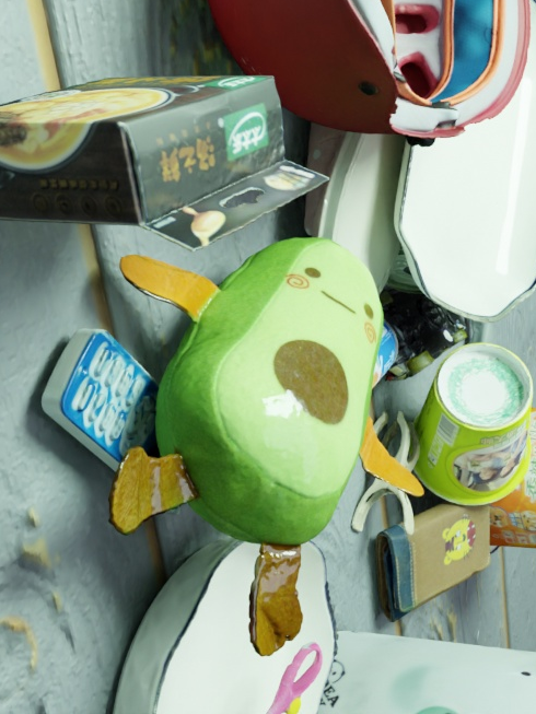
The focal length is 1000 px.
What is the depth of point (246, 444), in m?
0.509
